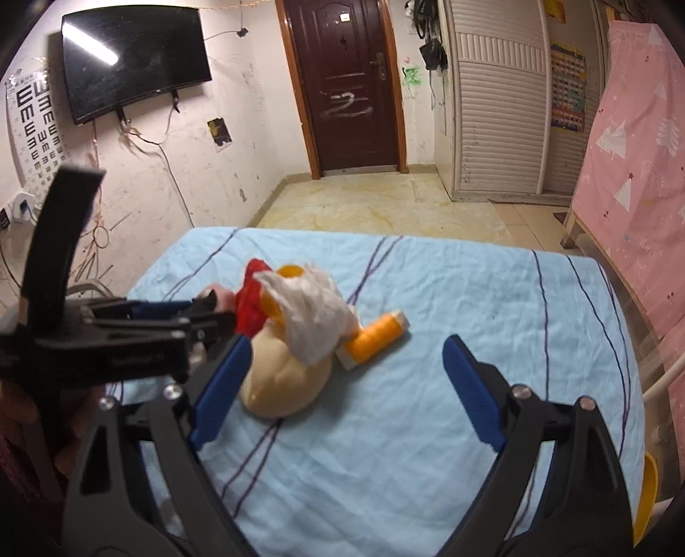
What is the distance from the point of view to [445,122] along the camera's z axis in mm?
1574

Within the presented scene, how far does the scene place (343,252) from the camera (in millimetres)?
271

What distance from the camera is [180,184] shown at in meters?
1.115

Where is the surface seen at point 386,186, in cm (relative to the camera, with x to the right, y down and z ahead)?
(32.6, -69.4, 210.1)

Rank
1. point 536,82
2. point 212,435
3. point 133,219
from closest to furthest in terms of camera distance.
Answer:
1. point 212,435
2. point 133,219
3. point 536,82

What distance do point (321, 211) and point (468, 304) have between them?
1802 mm

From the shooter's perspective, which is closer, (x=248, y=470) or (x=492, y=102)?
(x=248, y=470)

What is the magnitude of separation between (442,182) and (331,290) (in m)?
2.195

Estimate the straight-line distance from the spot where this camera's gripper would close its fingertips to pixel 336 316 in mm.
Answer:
32

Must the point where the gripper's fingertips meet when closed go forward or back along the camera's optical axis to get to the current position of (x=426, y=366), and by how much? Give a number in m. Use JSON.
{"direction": "forward", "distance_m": 0.038}

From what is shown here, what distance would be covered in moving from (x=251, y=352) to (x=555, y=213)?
222.5 centimetres

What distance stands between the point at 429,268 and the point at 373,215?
62.76 inches

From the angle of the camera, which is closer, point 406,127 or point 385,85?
point 385,85

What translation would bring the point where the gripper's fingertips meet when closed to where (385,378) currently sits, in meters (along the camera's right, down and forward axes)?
(0.024, 0.036, 0.036)

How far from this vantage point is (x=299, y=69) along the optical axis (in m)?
1.745

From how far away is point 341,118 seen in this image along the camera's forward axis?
2.058m

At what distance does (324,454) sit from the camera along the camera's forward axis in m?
0.130

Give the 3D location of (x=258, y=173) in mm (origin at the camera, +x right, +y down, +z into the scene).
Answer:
(-716, -779, 1949)

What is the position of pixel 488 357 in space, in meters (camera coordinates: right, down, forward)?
(0.101, 0.062, 0.161)

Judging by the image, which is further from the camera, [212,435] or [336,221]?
[336,221]

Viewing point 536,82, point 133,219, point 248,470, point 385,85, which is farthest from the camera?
point 385,85

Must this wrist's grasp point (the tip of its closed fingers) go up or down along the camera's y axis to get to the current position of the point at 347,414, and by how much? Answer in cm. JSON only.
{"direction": "down", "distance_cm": 5.5}

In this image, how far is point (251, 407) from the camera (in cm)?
14.7

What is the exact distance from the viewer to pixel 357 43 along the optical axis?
158.0 cm

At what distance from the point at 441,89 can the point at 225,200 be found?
1646 millimetres

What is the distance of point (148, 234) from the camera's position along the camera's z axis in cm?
92.3

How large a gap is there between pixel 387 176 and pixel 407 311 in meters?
2.275
